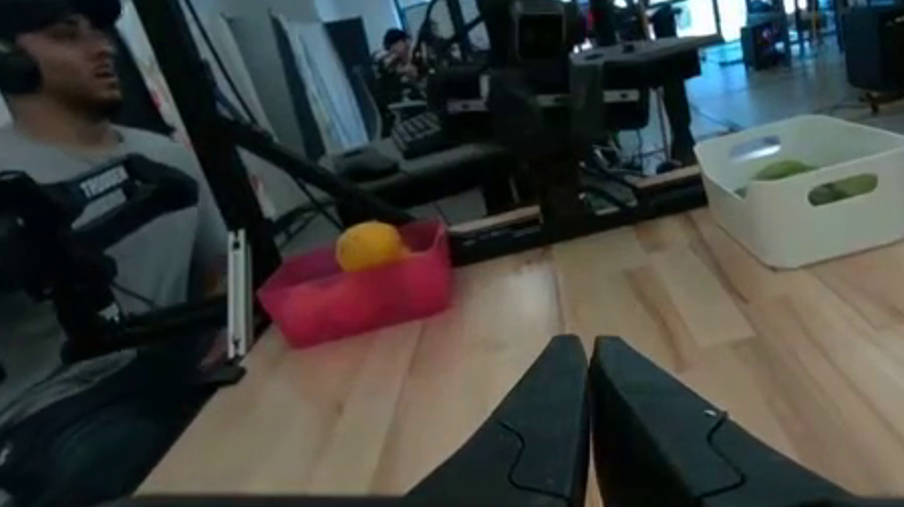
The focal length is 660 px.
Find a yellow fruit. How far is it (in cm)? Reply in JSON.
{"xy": [369, 246], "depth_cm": 63.3}
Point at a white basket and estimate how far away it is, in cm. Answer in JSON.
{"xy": [794, 234], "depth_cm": 53.4}
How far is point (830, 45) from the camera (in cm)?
468.9
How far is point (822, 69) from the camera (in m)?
4.833
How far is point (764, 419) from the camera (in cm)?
37.7
